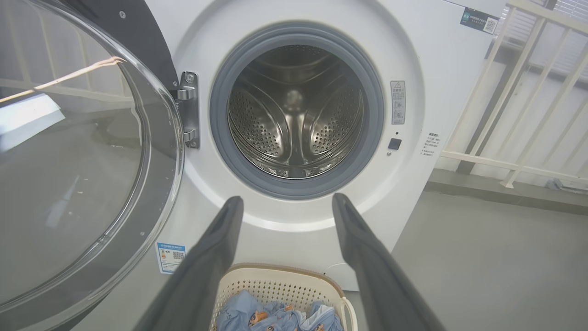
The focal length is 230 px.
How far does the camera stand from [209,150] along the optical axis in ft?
1.490

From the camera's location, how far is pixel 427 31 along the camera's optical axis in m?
0.356

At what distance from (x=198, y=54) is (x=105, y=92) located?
7.01 inches

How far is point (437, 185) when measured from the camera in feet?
4.633

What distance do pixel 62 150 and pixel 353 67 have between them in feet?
1.370

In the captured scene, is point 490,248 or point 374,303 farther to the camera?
point 490,248

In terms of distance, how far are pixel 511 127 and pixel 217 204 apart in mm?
1790

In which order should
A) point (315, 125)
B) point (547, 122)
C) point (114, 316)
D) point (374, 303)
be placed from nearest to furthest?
point (374, 303) → point (114, 316) → point (315, 125) → point (547, 122)

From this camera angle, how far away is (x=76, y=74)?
216mm

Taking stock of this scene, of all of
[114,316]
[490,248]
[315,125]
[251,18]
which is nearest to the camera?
[251,18]

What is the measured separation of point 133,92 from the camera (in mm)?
271

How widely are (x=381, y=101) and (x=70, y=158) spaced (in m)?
0.463

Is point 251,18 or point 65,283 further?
point 251,18

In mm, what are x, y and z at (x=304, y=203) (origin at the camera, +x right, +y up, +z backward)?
(22, -64, -524)

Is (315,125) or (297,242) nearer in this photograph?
(297,242)

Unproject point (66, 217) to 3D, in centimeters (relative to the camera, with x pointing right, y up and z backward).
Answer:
(-26.0, -4.7, -24.5)

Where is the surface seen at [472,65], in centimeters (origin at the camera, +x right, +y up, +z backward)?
(30.9, 19.4, -38.1)

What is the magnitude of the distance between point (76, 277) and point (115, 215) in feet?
0.273

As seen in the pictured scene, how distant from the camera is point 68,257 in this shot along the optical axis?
25.4 centimetres

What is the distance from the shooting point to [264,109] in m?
0.765

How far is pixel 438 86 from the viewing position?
0.395 m

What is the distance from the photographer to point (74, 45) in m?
0.205

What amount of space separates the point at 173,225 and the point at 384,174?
488 millimetres
